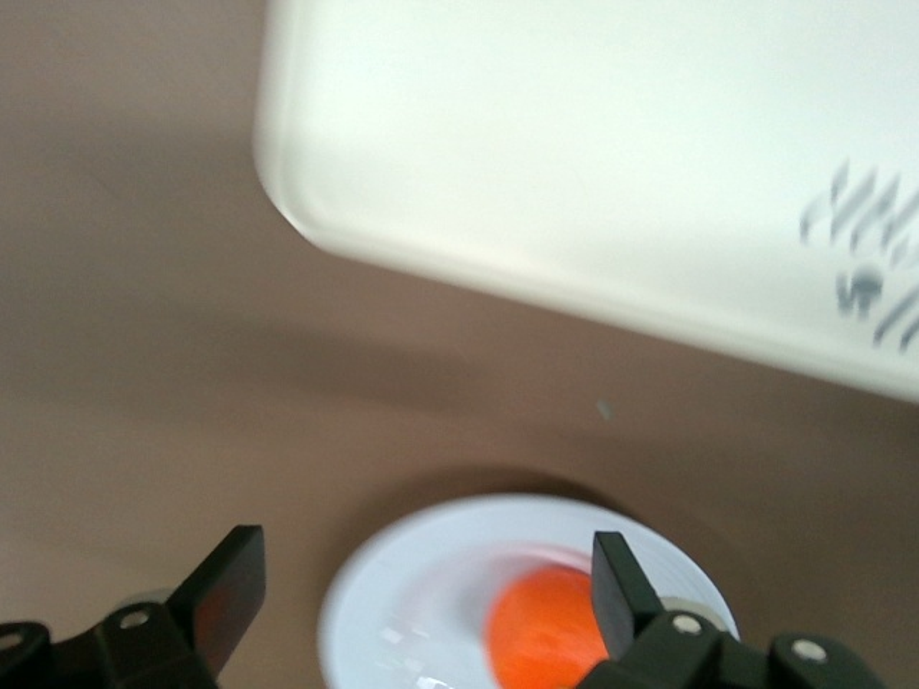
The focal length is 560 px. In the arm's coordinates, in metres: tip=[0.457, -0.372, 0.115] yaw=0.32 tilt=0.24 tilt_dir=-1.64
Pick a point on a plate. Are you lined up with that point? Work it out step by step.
Plate: pixel (389, 617)
Spot straight below the gripper: (465, 399)
Offset right in the picture ≈ -0.044 m
Offset up in the picture ≈ -0.127 m
Picture right, in the arm's axes = (cos(yaw), sin(yaw)) = (cos(0.32), sin(0.32)) = (0.949, 0.315)
Picture up, in the arm's axes = (-sin(yaw), cos(yaw)) = (-0.315, 0.949)
Move = offset right × picture right + offset up × picture up = -0.044 × (0.949, 0.315) + (-0.127) × (-0.315, 0.949) = (-0.002, -0.134) m
New position = tip + move = (0.457, -0.372) + (-0.002, -0.134) = (0.455, -0.506) m
Length of the move = √((-0.002)² + (-0.134)²) = 0.134 m
Lined up (within 0.02 m)? 0.134 ≥ 0.02, so no
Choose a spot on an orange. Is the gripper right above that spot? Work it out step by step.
Orange: pixel (537, 632)
Spot straight below the gripper: (465, 399)
Offset right in the picture ≈ 0.037 m
Offset up in the picture ≈ -0.106 m
Picture right, in the arm's axes = (cos(yaw), sin(yaw)) = (cos(0.32), sin(0.32)) = (0.949, 0.315)
Picture up, in the arm's axes = (-sin(yaw), cos(yaw)) = (-0.315, 0.949)
Move = offset right × picture right + offset up × picture up = 0.037 × (0.949, 0.315) + (-0.106) × (-0.315, 0.949) = (0.069, -0.089) m
New position = tip + move = (0.457, -0.372) + (0.069, -0.089) = (0.526, -0.461) m
Length of the move = √(0.069² + (-0.089)²) = 0.113 m
Lined up (within 0.02 m)? 0.113 ≥ 0.02, so no
